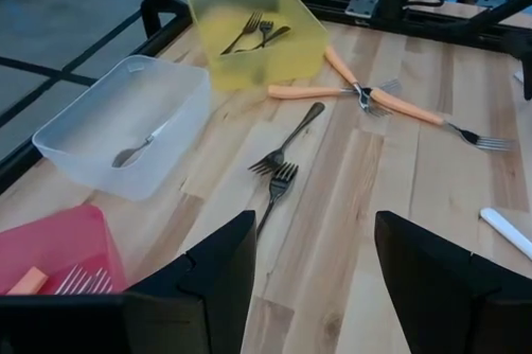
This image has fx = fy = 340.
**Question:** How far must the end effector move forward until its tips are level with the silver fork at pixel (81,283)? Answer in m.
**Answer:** 0.166

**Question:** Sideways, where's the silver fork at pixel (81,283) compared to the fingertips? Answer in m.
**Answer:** left 0.203

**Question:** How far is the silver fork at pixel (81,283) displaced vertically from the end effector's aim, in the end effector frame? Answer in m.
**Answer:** down 0.157

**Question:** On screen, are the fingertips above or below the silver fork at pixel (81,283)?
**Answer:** above

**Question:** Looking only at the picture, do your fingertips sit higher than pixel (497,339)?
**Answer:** yes

